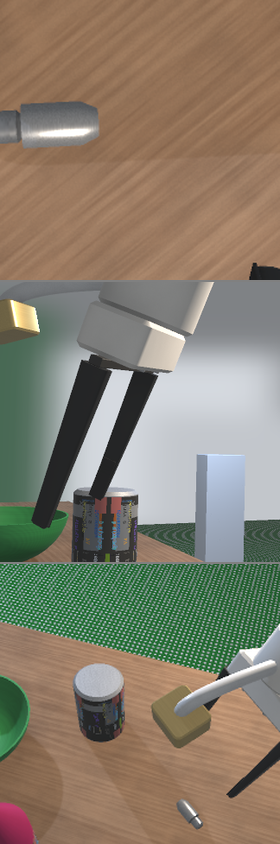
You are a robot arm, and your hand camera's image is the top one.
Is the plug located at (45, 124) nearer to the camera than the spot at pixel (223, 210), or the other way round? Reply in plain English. Looks like the plug located at (45, 124).
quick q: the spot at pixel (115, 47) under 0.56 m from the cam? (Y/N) Y.
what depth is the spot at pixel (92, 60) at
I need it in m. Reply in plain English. I'd say 0.239 m.
